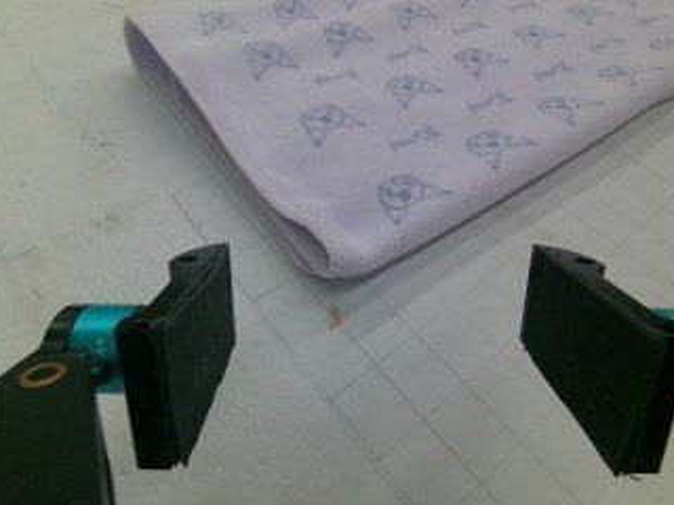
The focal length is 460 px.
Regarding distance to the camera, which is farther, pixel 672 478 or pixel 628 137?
pixel 628 137

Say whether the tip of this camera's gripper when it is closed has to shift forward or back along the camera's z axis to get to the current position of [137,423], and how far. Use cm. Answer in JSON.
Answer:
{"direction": "back", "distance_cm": 4.2}

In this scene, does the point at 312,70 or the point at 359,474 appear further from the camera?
the point at 312,70

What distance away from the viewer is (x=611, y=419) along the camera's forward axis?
3.01 inches

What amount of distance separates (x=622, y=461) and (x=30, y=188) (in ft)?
0.777

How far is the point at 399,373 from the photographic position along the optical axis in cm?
15.7

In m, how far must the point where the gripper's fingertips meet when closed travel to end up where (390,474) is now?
0.064

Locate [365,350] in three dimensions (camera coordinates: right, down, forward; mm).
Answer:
(10, 35, 162)

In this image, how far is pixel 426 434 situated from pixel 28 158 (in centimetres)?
21.9

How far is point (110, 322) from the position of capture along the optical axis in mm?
76

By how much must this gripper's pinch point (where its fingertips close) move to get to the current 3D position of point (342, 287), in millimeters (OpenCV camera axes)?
(-7, 6, 65)

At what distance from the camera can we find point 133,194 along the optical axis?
20.6 centimetres

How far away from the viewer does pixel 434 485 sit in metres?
0.136

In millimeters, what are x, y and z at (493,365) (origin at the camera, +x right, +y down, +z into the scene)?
(55, 40, 161)

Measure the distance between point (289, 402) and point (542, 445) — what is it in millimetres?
82

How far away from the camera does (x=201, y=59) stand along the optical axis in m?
0.230

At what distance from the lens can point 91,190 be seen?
207 mm

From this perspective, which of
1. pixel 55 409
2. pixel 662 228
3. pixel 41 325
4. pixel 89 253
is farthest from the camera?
pixel 662 228

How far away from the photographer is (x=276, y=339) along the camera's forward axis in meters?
0.163

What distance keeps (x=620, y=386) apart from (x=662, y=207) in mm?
181

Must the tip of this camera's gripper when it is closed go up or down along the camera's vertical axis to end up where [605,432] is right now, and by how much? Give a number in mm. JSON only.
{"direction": "down", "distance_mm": 23}

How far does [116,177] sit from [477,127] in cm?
17.3

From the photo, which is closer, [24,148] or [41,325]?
[41,325]

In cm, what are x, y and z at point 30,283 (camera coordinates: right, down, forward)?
(-11.8, 1.2, 17.4)

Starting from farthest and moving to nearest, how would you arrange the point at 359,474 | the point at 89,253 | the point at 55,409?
the point at 89,253 → the point at 359,474 → the point at 55,409

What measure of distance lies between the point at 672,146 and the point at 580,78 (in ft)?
0.200

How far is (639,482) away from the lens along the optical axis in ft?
0.455
